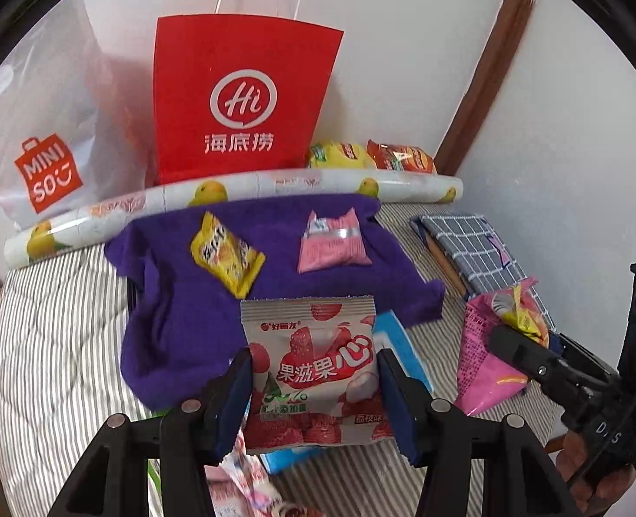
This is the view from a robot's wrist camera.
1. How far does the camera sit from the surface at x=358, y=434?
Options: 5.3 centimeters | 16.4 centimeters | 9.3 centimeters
9.3 centimeters
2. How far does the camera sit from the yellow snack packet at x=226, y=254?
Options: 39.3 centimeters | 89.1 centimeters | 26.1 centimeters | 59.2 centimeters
26.1 centimeters
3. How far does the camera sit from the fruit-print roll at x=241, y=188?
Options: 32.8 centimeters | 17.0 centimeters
32.8 centimeters
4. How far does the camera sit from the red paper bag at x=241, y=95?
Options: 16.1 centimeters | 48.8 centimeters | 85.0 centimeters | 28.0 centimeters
28.0 centimeters
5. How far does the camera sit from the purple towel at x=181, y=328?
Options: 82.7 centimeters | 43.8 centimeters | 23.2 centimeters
23.2 centimeters
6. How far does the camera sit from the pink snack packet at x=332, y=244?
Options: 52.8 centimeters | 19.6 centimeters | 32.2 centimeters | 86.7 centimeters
32.2 centimeters
